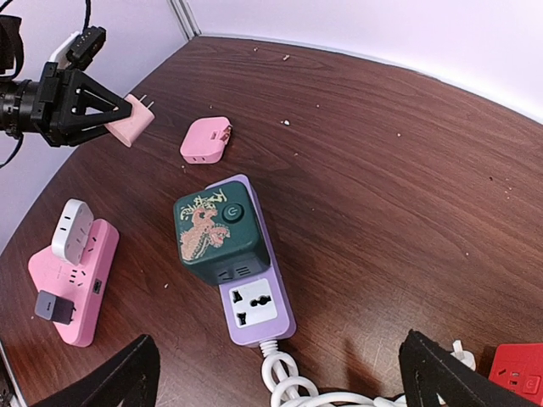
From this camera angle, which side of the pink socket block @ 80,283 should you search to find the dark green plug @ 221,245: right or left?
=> right
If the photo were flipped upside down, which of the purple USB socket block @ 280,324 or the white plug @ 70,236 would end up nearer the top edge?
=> the purple USB socket block
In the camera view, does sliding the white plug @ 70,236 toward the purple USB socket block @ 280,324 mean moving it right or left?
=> right
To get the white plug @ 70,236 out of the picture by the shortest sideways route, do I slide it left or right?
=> left
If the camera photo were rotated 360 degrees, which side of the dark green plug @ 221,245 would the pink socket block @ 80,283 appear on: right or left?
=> left
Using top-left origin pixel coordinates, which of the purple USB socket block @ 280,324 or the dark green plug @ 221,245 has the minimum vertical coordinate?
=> the dark green plug
